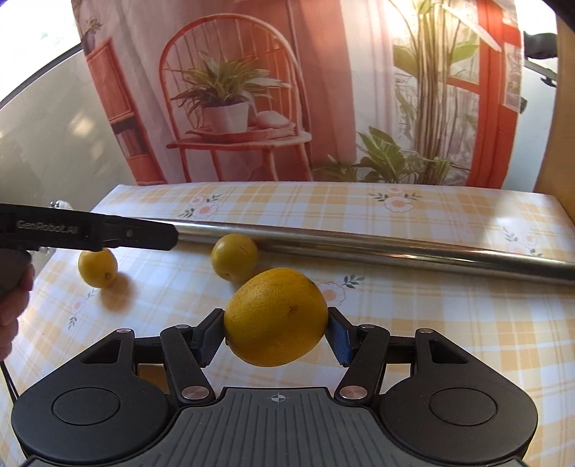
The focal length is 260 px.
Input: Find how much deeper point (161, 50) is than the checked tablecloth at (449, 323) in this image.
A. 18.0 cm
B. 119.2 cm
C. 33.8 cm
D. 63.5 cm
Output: C. 33.8 cm
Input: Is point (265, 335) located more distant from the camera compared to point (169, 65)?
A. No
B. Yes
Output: A. No
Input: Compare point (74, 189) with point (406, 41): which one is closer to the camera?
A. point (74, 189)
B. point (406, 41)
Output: B. point (406, 41)
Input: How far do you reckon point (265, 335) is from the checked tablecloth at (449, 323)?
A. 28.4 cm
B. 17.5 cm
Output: B. 17.5 cm
